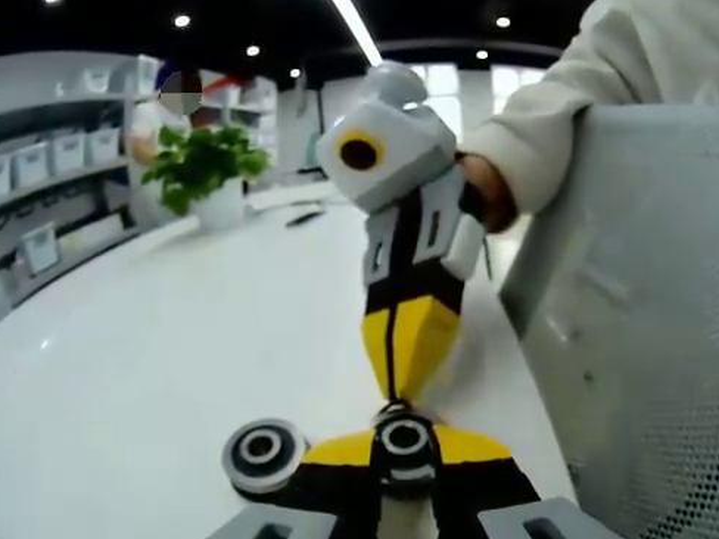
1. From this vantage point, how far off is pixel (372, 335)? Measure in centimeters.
~16.1cm
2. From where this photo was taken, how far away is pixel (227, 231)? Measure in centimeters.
~73.2cm
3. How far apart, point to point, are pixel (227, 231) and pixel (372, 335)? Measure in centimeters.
~67.5cm
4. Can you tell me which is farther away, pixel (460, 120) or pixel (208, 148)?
pixel (460, 120)
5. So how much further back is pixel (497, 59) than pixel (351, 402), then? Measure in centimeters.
~374.5cm
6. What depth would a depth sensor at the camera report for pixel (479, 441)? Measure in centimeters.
~8.8cm
